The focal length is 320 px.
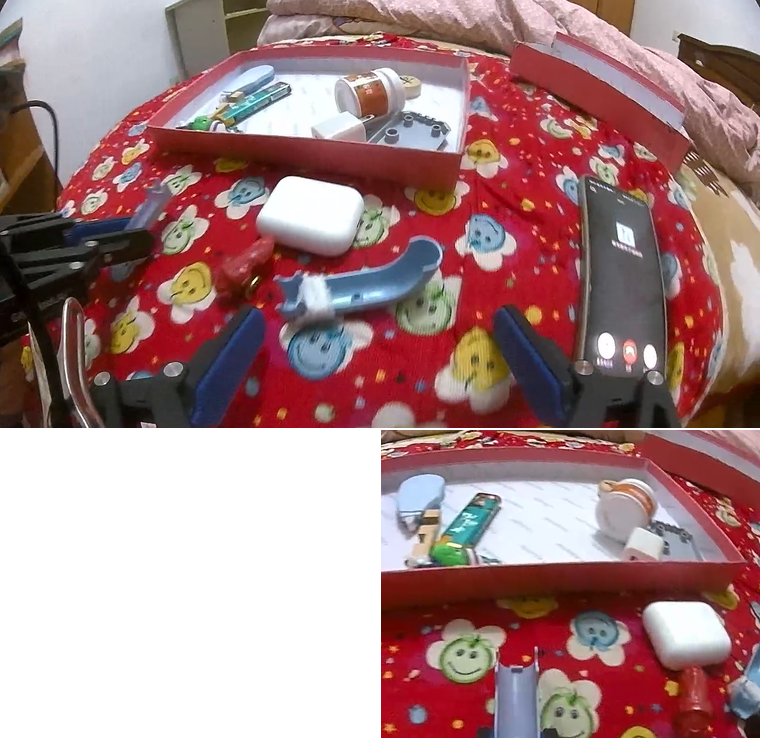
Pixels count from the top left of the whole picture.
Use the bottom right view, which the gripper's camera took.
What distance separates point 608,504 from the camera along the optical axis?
229mm

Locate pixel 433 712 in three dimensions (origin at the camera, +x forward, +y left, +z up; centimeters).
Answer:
(12.4, 6.1, -5.6)

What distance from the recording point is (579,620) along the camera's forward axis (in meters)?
0.181

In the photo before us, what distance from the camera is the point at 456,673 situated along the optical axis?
14.0 cm

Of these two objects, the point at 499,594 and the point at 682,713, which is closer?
the point at 682,713

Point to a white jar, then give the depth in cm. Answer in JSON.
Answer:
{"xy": [624, 507], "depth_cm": 22.7}

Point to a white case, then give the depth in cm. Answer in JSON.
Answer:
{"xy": [685, 634], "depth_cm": 16.7}

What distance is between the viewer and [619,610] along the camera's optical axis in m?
0.194

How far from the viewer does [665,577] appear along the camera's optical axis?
20.4 centimetres

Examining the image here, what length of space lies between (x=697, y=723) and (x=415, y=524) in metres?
0.221

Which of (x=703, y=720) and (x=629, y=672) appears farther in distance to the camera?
(x=629, y=672)

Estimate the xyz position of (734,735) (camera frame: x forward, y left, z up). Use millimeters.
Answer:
(146, -96, -76)

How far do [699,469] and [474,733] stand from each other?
46.7 centimetres

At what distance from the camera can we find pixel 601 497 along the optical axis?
231mm

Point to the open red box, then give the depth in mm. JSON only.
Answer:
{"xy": [530, 577], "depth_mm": 171}

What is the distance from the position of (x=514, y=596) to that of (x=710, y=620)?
0.120 metres

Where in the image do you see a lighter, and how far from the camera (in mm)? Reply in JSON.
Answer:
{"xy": [469, 520], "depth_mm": 216}

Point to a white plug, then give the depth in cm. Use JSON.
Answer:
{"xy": [644, 544], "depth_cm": 21.0}

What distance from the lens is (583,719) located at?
0.447ft

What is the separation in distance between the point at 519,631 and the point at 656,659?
3.10 inches

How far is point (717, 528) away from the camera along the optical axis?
0.824 ft

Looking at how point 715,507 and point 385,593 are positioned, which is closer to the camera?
point 385,593
